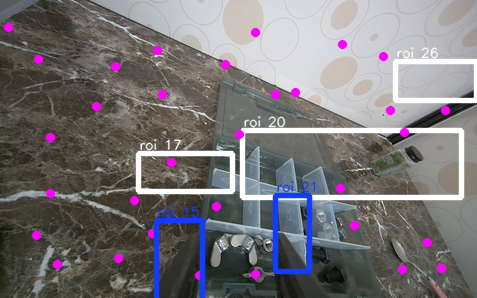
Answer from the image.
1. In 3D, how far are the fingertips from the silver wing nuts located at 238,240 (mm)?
168 mm
